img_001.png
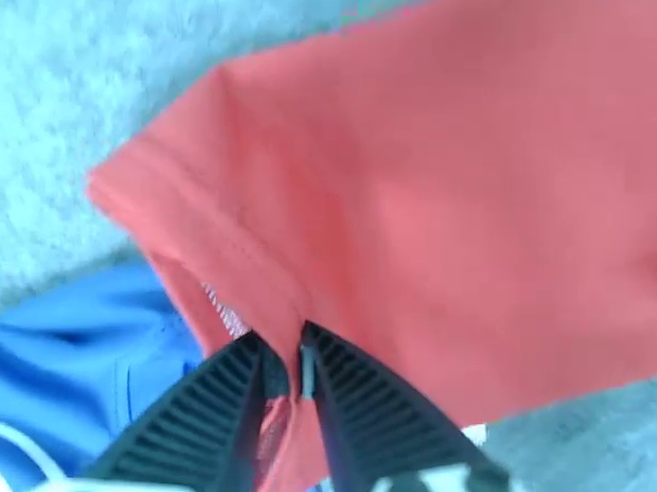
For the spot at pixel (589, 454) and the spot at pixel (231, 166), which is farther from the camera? the spot at pixel (589, 454)
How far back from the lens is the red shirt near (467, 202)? roughly 159mm
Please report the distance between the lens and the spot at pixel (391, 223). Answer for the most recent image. roughly 162mm
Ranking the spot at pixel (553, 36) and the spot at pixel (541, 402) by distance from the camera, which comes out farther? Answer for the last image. the spot at pixel (541, 402)
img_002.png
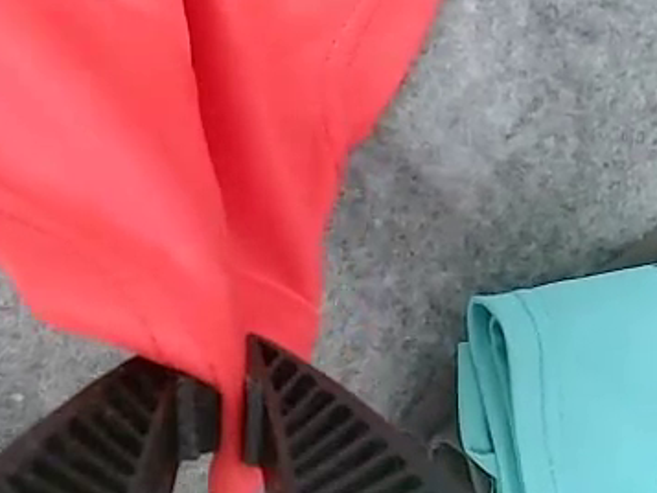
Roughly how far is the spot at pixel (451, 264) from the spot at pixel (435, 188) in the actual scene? roughly 27mm
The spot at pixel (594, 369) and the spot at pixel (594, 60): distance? roughly 103mm
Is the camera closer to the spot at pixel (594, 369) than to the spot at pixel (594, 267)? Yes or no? yes
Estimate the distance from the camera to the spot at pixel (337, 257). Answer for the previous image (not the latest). roughly 163mm
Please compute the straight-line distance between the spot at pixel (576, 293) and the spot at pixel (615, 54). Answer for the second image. roughly 86mm
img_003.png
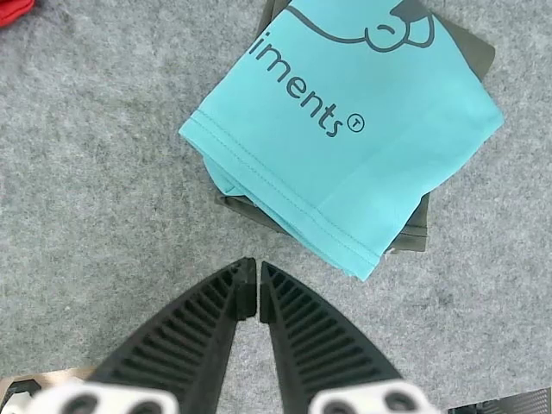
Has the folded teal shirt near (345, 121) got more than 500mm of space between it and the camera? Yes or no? no
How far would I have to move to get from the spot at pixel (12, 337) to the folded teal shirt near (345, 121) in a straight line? roughly 258mm
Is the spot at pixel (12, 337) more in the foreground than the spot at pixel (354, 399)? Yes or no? no
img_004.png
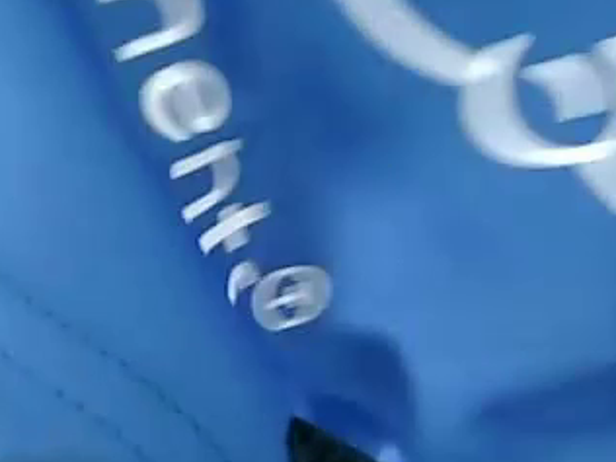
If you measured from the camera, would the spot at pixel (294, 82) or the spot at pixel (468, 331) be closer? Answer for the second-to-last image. the spot at pixel (294, 82)
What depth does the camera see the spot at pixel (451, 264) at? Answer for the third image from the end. roughly 281mm
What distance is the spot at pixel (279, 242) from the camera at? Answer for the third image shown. roughly 284mm
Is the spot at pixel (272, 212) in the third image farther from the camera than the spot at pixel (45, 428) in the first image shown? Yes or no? yes
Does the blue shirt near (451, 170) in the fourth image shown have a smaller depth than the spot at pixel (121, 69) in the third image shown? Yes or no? yes
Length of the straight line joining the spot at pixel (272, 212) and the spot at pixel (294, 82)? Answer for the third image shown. roughly 79mm
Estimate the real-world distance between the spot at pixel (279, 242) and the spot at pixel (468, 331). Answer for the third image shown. roughly 184mm
